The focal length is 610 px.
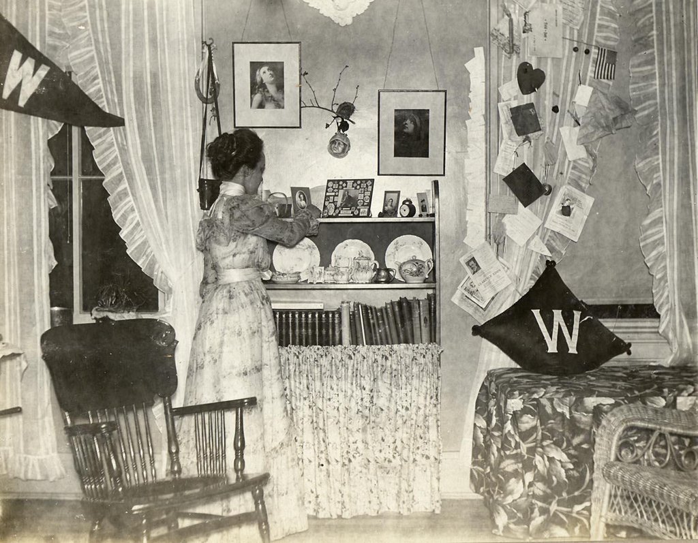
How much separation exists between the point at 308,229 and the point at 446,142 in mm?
904

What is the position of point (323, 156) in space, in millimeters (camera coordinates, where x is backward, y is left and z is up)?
(-3180, 133, 598)

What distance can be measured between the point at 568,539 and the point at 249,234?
2.00 meters

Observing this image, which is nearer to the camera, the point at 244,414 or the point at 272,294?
the point at 244,414

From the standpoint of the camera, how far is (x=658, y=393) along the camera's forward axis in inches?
111

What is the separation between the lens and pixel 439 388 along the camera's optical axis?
127 inches

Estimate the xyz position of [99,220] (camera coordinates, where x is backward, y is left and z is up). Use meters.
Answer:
(-3.20, 1.31, 0.27)

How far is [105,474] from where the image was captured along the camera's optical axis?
2191 mm

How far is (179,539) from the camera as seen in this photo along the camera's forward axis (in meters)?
2.38

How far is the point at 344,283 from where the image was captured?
310cm

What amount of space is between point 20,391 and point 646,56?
3644 mm

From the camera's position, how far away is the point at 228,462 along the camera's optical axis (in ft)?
8.93

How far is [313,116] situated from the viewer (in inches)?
125

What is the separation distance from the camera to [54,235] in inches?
125

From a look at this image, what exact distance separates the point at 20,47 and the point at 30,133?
16.0 inches

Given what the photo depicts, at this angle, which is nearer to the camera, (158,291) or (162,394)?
(162,394)

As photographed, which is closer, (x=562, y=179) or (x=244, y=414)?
(x=244, y=414)

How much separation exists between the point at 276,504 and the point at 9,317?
1.65 m

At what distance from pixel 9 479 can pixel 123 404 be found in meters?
1.06

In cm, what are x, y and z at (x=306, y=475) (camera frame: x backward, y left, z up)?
(-306, 21, -102)

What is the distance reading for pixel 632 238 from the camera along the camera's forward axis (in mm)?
3229
